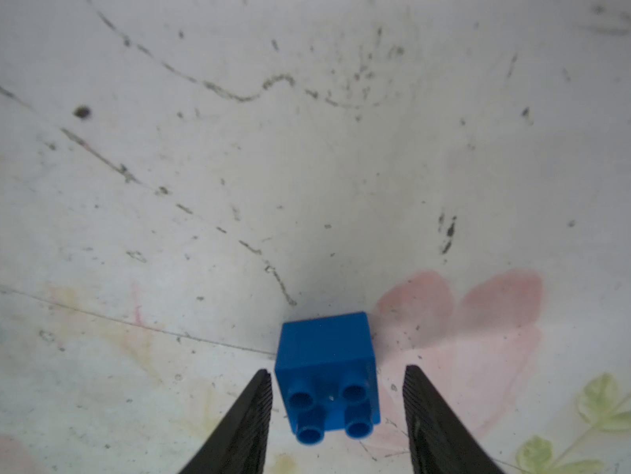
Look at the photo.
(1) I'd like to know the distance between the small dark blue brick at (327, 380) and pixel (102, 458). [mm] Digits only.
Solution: 126
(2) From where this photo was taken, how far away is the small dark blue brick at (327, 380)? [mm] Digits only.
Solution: 88
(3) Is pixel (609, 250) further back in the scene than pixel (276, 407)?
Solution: No
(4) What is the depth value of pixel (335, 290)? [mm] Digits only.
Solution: 94
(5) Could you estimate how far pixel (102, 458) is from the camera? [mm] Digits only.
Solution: 135
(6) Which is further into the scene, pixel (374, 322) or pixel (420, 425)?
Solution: pixel (374, 322)
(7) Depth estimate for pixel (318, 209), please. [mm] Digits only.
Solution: 83
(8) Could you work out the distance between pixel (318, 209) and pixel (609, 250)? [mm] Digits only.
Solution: 103
